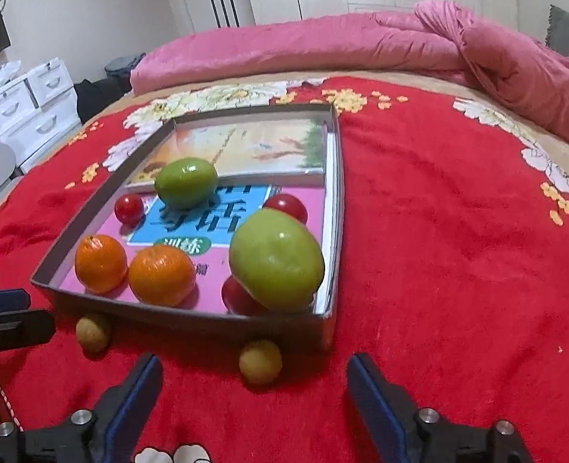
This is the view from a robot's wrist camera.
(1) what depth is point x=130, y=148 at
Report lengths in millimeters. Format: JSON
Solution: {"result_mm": 371}
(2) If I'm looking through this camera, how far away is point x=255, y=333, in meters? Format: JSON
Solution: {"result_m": 0.135}
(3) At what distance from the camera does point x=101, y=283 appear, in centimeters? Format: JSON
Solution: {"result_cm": 16.9}
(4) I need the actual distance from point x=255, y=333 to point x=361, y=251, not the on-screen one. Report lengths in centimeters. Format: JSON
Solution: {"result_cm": 9.2}
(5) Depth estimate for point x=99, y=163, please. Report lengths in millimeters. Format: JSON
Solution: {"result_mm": 353}
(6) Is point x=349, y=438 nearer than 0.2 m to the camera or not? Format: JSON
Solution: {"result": true}
